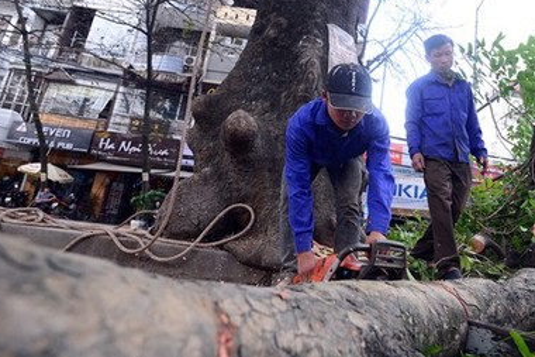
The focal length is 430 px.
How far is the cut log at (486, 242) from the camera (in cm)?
375.0
